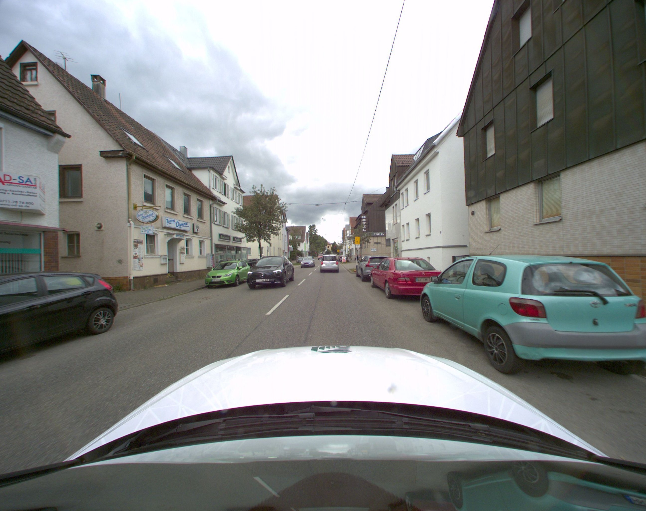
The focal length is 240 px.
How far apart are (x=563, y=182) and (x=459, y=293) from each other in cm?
544

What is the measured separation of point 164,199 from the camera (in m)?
14.0

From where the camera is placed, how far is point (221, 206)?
21449 mm

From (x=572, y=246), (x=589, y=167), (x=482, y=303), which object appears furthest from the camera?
(x=572, y=246)

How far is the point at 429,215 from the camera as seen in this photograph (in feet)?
51.8

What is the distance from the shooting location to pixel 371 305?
7.24 m

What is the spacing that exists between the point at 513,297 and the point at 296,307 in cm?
532

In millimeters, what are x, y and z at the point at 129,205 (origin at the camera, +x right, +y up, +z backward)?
(-9318, 2254, -11386)

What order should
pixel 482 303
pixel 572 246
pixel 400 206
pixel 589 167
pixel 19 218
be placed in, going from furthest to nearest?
pixel 400 206 → pixel 19 218 → pixel 572 246 → pixel 589 167 → pixel 482 303

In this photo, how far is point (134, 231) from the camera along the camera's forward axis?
11776mm

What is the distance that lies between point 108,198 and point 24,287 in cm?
885

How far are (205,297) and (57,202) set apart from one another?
581 cm

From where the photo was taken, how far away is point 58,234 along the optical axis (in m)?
8.39

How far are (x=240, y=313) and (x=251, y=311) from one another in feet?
1.02

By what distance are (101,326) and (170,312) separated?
1.95 meters

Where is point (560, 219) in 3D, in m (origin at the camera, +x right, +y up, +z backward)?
(6.36, 0.92, -6.59)

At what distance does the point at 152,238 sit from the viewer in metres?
13.2

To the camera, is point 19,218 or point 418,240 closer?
point 19,218

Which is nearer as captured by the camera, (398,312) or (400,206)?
(398,312)

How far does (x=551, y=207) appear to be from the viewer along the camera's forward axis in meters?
7.11

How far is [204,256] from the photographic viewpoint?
18.3 metres

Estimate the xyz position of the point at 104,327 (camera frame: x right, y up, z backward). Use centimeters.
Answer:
(-504, -164, -547)

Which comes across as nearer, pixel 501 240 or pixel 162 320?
pixel 162 320
